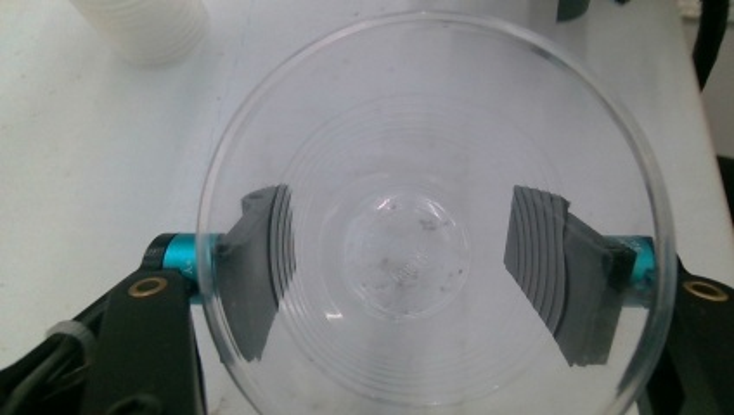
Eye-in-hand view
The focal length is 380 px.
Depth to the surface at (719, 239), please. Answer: 20.3 centimeters
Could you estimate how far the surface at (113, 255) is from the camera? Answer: 21.3 centimeters
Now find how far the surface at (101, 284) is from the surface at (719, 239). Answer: 34.0 centimeters
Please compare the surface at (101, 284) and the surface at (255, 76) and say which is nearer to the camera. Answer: The surface at (101, 284)
